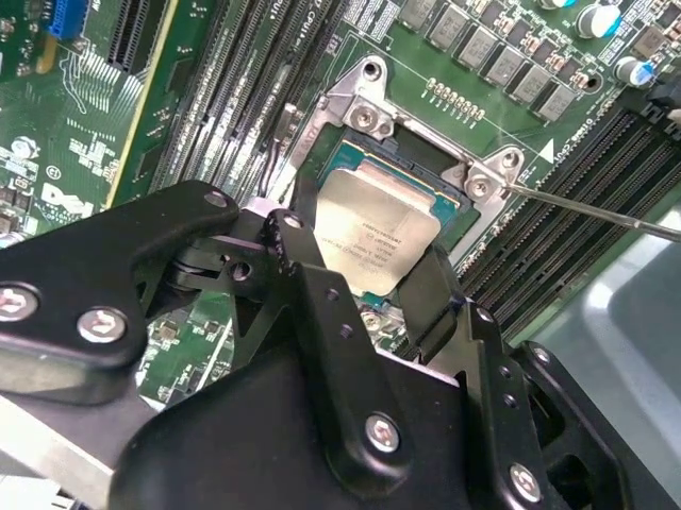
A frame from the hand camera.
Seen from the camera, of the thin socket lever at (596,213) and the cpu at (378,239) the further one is the cpu.
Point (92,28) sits 12.9cm from the camera.
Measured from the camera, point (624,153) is 13.9cm away.
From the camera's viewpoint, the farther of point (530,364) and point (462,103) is point (462,103).
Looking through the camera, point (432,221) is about 14.1cm away.
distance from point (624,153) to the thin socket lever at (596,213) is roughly 4.6cm
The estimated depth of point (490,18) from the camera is 12.3cm.
